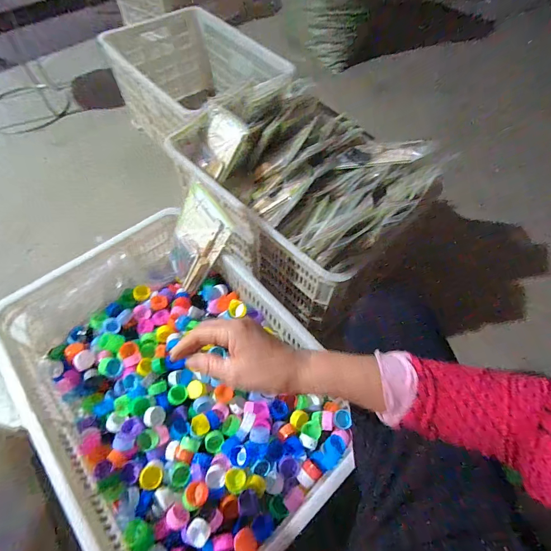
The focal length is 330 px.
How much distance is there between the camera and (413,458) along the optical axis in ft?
1.38

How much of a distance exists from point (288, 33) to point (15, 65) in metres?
1.32

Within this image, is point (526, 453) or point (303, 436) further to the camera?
point (303, 436)

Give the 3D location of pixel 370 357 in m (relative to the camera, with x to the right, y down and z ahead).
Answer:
(0.094, 0.081, 0.321)

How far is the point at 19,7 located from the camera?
1190 mm

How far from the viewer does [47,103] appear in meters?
1.27

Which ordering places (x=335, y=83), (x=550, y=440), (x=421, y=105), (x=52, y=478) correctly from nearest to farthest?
(x=550, y=440)
(x=52, y=478)
(x=421, y=105)
(x=335, y=83)

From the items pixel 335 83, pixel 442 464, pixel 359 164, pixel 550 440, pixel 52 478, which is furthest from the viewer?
pixel 335 83

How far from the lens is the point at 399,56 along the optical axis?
1.37 meters

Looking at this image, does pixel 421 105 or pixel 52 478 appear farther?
pixel 421 105

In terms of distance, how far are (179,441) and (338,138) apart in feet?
2.36

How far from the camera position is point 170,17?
121.7cm

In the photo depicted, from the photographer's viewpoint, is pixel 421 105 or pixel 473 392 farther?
pixel 421 105

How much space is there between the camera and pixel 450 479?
0.38 meters

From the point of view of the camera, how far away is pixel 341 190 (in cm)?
70.8

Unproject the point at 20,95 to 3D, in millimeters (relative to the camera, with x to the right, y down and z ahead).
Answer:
(-979, -693, 1254)

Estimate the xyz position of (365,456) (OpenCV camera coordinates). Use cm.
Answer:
(12.5, 25.3, 45.5)

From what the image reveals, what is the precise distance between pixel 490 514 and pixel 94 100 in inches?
76.84

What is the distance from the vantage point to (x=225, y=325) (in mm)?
323

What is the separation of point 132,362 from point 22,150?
3.991ft

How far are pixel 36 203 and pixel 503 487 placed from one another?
1706 millimetres

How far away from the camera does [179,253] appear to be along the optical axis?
0.71 metres

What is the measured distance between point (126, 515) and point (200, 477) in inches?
4.54
